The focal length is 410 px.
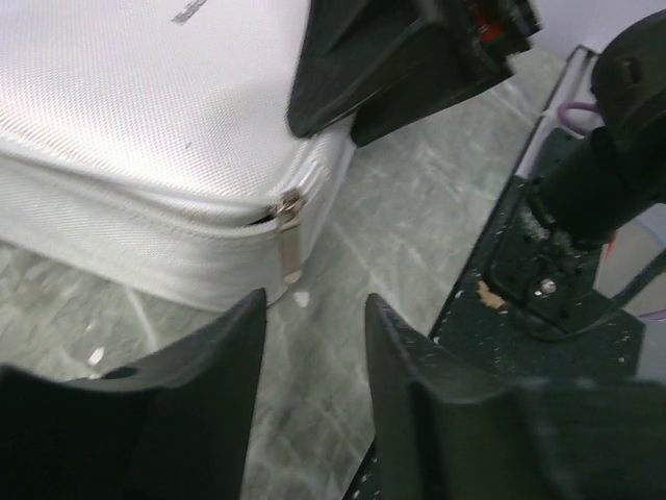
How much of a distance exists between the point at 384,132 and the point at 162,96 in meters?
0.108

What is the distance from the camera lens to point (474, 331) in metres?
0.247

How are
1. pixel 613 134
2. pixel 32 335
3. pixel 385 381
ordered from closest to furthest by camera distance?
pixel 385 381, pixel 32 335, pixel 613 134

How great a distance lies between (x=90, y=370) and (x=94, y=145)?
10.7 centimetres

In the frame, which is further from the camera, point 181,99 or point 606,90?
point 606,90

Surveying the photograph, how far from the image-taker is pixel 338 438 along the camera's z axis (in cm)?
20.0

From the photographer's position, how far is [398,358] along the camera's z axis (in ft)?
0.284

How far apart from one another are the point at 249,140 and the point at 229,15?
0.089 m

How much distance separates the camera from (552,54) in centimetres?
45.9

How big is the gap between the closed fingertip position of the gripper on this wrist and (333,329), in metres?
0.083

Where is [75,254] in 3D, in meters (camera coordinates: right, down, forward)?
(-0.122, 0.001, 0.192)

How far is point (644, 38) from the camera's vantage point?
8.39 inches

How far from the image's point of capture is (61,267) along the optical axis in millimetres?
210

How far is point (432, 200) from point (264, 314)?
0.197 metres

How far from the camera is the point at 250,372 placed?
11.1cm

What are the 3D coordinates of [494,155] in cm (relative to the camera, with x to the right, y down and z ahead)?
(13.6, -8.1, 33.9)

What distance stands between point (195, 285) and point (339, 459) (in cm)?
10.8

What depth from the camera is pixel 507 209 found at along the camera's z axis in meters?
0.306

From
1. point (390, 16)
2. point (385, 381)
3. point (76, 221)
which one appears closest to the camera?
point (385, 381)

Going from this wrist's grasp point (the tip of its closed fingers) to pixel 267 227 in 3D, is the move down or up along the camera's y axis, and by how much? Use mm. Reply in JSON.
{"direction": "up", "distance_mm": 27}

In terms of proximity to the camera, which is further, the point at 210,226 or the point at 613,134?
the point at 613,134

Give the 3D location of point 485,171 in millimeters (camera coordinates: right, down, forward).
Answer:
(123, -65, 326)

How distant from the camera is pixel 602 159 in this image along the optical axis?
25.3 centimetres

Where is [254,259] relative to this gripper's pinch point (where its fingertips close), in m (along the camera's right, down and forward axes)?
(-0.026, -0.015, 0.021)

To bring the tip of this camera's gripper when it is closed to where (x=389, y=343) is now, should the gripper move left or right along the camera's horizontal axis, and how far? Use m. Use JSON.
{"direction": "right", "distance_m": 0.020}

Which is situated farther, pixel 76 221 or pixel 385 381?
pixel 76 221

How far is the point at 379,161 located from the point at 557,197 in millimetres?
128
